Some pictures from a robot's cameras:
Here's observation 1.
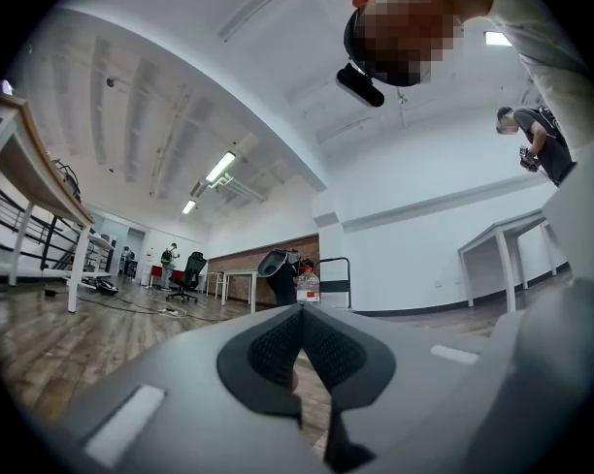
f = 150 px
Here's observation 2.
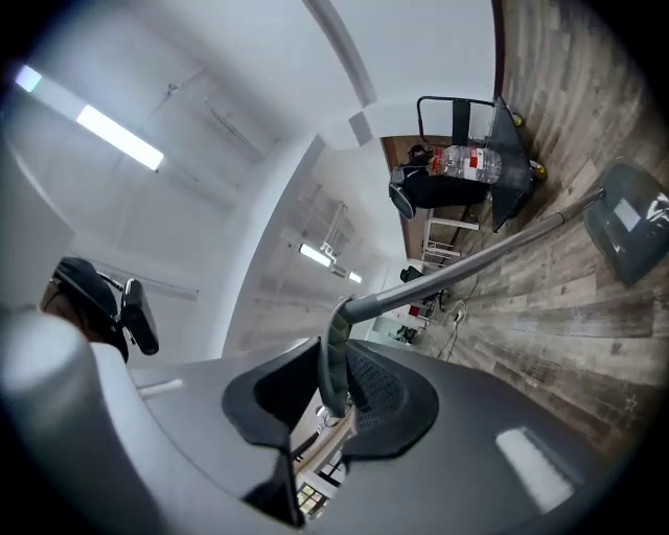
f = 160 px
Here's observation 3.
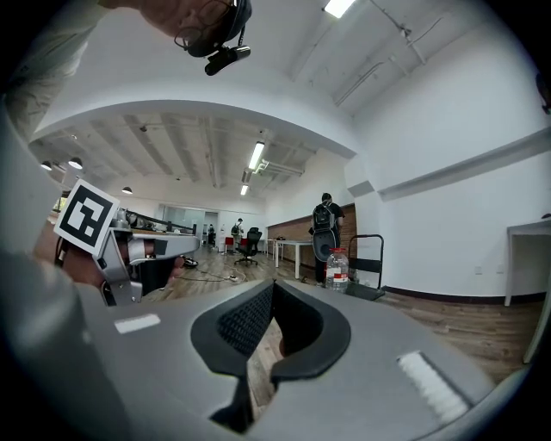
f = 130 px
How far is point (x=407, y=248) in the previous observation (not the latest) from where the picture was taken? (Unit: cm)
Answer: The camera is separated from point (x=407, y=248) in the previous observation (not the latest) by 1912 cm.
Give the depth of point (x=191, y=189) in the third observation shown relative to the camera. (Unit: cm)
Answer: Point (x=191, y=189) in the third observation shown is at a depth of 2140 cm.
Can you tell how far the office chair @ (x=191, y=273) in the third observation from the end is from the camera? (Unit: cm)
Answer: The depth at the office chair @ (x=191, y=273) in the third observation from the end is 1053 cm.
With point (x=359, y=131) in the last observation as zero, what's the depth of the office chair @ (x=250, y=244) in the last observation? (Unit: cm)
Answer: Measured from the camera, the office chair @ (x=250, y=244) in the last observation sits behind point (x=359, y=131) in the last observation by 663 cm.
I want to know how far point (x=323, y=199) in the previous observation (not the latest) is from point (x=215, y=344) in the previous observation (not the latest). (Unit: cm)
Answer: Measured point to point, point (x=323, y=199) in the previous observation (not the latest) and point (x=215, y=344) in the previous observation (not the latest) are 1360 cm apart.
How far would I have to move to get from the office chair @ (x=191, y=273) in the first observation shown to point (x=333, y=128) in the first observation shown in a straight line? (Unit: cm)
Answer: The office chair @ (x=191, y=273) in the first observation shown and point (x=333, y=128) in the first observation shown sit about 1566 cm from each other.
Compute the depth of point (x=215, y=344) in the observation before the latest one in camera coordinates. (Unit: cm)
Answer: The camera sees point (x=215, y=344) in the observation before the latest one at a depth of 580 cm.
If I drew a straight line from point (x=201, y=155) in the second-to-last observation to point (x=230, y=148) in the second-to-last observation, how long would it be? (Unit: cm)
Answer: The distance separating point (x=201, y=155) in the second-to-last observation and point (x=230, y=148) in the second-to-last observation is roughly 177 cm.
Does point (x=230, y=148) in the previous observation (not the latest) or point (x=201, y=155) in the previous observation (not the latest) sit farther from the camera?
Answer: Of point (x=230, y=148) in the previous observation (not the latest) and point (x=201, y=155) in the previous observation (not the latest), the one farther from the camera is point (x=230, y=148) in the previous observation (not the latest).
